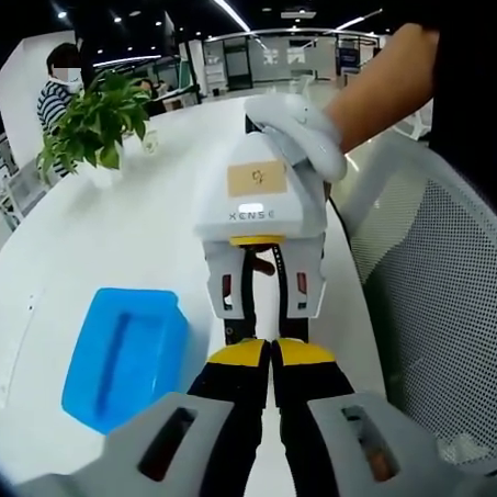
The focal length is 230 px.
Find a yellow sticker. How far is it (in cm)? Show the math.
Pixel: (253, 178)
Opposite edges: (227, 181), (284, 176)
Size in the image = √((284 − 227)² + (181 − 176)²) = 57 px
Physical size ≈ 2.5 cm
Depth = focal length × physical size / size in the image = 230 × 2.5 / 57 = 10.1 cm
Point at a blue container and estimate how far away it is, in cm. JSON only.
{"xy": [131, 343], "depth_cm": 22.5}
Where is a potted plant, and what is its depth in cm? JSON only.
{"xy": [109, 112], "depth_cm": 42.1}
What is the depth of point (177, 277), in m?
0.307
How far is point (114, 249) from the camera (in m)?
0.363
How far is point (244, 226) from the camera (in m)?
0.097
